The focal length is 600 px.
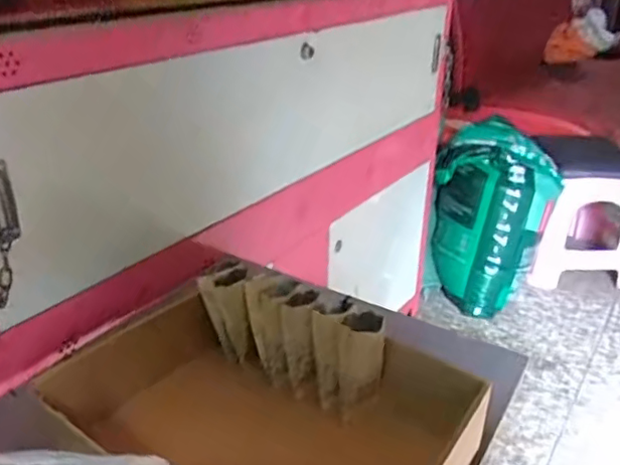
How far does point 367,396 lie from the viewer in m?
0.60

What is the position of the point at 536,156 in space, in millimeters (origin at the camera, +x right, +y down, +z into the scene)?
(629, -211, 1671)

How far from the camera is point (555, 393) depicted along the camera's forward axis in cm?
143.7

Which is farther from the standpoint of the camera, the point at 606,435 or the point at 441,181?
the point at 441,181

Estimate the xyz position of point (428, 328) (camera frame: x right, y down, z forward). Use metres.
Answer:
(0.146, 0.119, 0.742)

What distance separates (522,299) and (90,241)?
1255 millimetres

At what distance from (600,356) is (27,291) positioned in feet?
4.56

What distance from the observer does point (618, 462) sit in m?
1.28

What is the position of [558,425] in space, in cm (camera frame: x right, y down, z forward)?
(55.7, 43.3, 135.4)

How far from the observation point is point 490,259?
1.70 meters

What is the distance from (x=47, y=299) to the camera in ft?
3.32

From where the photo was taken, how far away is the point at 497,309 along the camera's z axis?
1.74 meters

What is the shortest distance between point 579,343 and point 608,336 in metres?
0.10

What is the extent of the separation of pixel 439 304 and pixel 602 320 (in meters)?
0.47

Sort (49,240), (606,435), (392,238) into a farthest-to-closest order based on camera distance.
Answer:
(392,238), (606,435), (49,240)

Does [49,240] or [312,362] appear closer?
[312,362]

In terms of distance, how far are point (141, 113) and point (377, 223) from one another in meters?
0.73

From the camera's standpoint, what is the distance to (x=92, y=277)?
41.40 inches

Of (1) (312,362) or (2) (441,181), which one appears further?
(2) (441,181)

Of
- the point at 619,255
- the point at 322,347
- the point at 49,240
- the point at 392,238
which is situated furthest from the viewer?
the point at 619,255

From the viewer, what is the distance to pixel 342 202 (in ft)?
5.40

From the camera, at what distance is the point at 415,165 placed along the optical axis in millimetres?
1566

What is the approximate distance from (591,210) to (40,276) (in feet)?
5.18
